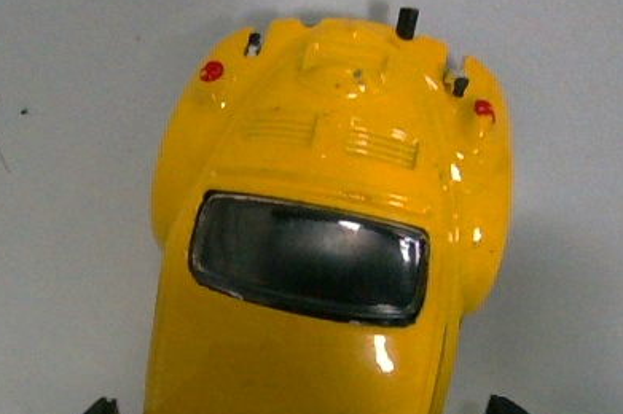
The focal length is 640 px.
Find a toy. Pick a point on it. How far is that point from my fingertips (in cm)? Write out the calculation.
Where the fingertips would meet: at (289, 402), depth ≈ 10.2 cm
Toy: at (314, 354), depth ≈ 7.2 cm
Ahead = object depth - fingertip depth = 7.2 - 10.2 = -3.0 cm
Right of the fingertips ≈ 0.0 cm
Down from the fingertips ≈ -1.2 cm
Straight-line distance = sqrt(ahead^2 + right^2 + down^2) = sqrt((-3.0)^2 + 0.0^2 + (-1.2)^2) = 3.2 cm
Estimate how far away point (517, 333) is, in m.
0.10
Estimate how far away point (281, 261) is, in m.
0.07
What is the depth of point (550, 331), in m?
0.10
